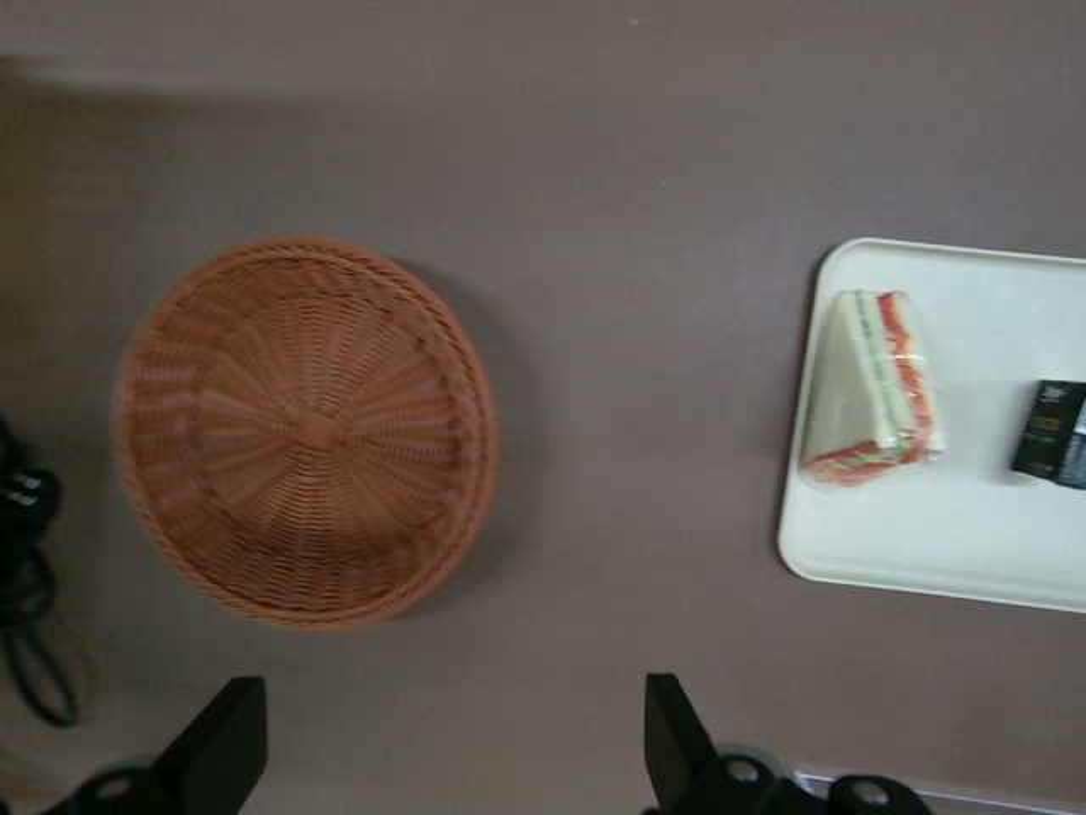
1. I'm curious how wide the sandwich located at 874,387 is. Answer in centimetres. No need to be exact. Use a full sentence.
The physical width of the sandwich located at 874,387 comes out to 9 cm.
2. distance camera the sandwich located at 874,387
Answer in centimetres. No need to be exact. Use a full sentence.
The sandwich located at 874,387 is at a depth of 44 cm.
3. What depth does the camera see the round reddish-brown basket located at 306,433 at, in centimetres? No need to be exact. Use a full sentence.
In this image, the depth of the round reddish-brown basket located at 306,433 is roughly 52 cm.
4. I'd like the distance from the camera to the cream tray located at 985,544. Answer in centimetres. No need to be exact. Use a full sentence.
The depth of the cream tray located at 985,544 is 51 cm.
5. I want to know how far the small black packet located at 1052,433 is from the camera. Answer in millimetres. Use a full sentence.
In camera coordinates, the small black packet located at 1052,433 has a depth of 474 mm.
